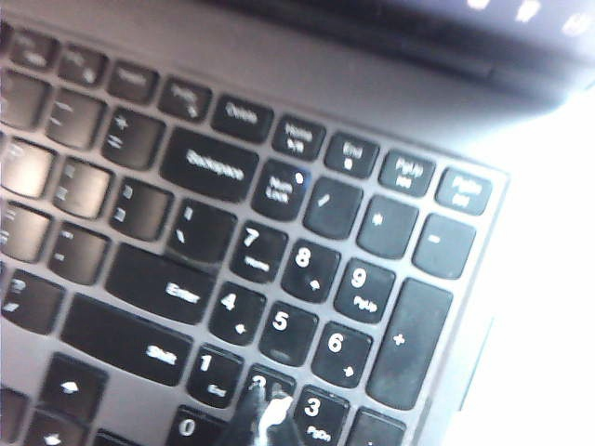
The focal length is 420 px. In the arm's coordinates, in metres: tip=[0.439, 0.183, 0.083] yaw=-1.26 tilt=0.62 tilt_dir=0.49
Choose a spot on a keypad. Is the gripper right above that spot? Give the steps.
Keypad: at (316, 307)
Going straight down, the gripper lands at: (280, 360)
Error right in the image: about 0.010 m
Error up in the image: about 0.015 m
Image right, in the arm's axes = (cos(yaw), sin(yaw)) = (cos(-1.26), sin(-1.26)) = (0.306, -0.952)
Image up, in the arm's axes = (-sin(yaw), cos(yaw)) = (0.952, 0.306)
Move = error right * image right + error up * image up = 0.010 * (0.306, -0.952) + 0.015 * (0.952, 0.306) = (0.017, -0.005) m
New position = tip + move = (0.439, 0.183) + (0.017, -0.005) = (0.456, 0.178) m
Distance to move = sqrt(0.017^2 + (-0.005)^2) = 0.018 m
Lined up (within 0.02 m)? 0.018 < 0.02, so yes
